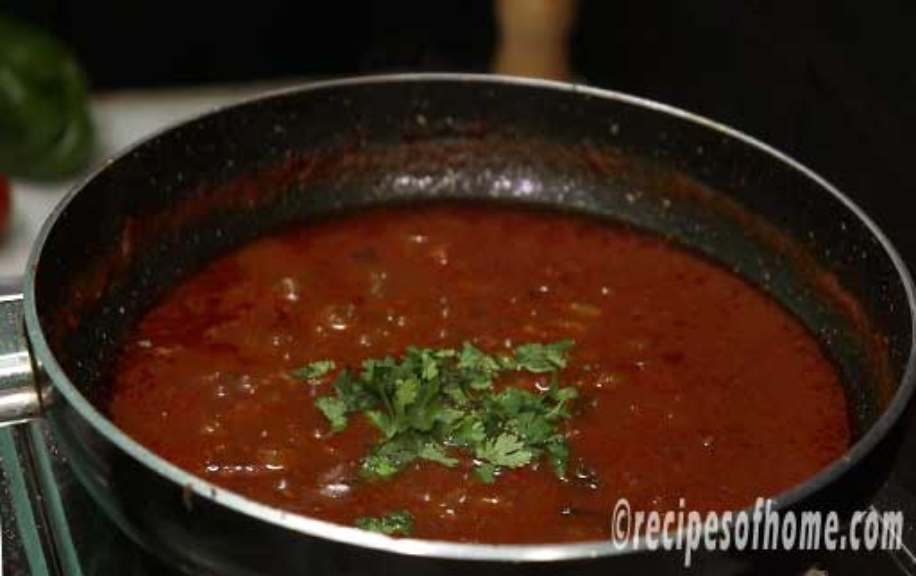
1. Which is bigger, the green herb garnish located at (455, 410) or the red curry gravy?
The red curry gravy wins.
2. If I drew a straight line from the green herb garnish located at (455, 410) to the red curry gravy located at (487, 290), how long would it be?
My estimate is 7.0 cm.
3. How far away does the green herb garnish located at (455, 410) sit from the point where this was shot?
Roughly 48.0 cm from the viewpoint.
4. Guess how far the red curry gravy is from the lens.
54.2 cm, roughly.
